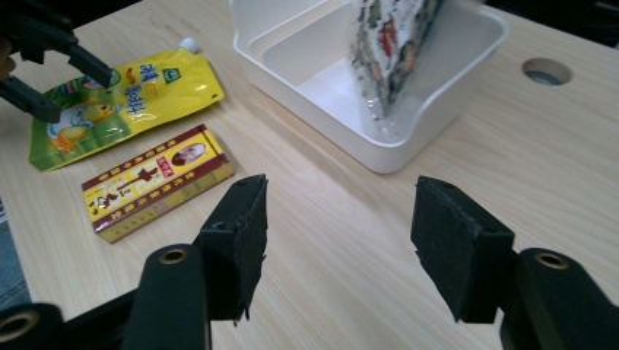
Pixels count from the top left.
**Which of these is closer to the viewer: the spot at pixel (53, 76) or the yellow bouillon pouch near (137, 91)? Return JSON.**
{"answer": "yellow bouillon pouch near (137, 91)"}

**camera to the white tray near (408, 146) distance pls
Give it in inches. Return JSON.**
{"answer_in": 9.7}

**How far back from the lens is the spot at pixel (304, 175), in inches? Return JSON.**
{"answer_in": 11.6}

